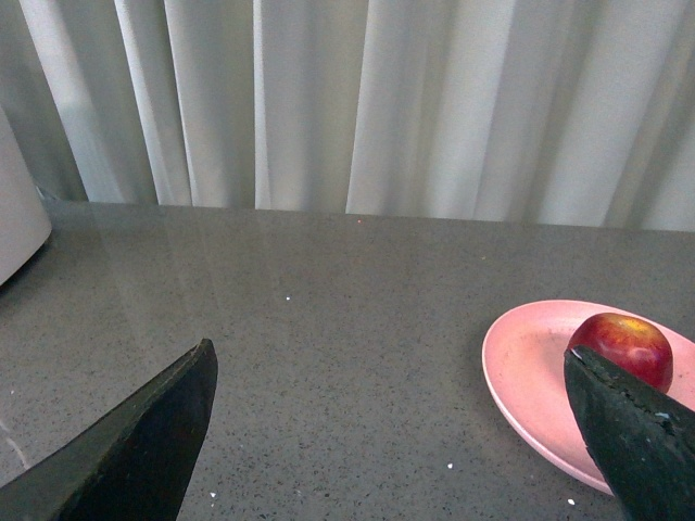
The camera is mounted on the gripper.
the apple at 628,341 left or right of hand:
Right.
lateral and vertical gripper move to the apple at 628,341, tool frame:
22.4 cm right, 16.1 cm down.
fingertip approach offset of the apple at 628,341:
19.8 cm.
